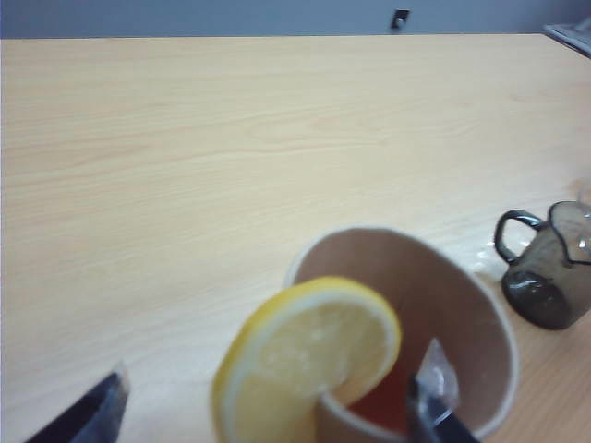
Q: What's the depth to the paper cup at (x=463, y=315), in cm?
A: 14.8 cm
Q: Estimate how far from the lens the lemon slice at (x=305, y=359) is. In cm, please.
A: 10.4 cm
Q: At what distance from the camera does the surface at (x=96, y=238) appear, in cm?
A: 24.3 cm
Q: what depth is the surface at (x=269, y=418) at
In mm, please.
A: 102 mm
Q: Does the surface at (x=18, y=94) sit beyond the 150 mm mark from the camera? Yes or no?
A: yes
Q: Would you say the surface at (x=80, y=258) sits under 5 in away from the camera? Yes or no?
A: no
